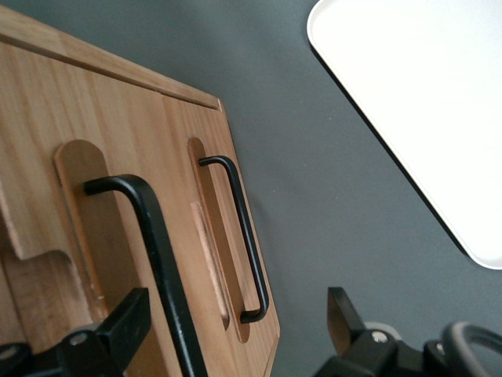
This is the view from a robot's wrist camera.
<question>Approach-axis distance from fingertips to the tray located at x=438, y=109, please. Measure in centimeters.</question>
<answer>20.9 centimeters in the pointing direction.</answer>
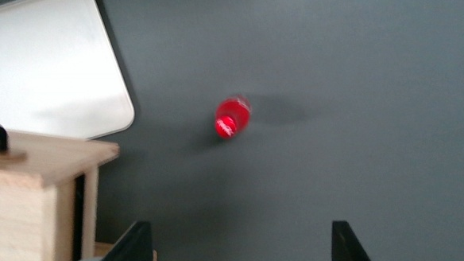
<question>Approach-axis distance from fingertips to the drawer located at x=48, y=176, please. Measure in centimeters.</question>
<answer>14.8 centimeters in the pointing direction.</answer>
